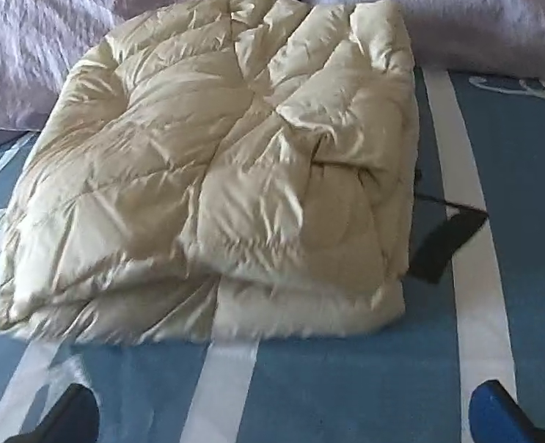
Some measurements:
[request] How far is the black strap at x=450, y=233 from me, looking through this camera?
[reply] Around 0.277 m.
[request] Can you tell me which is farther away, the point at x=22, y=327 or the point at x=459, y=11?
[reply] The point at x=459, y=11.
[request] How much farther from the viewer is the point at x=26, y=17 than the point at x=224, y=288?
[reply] Around 0.228 m.
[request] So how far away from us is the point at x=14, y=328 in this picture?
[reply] Around 0.250 m.
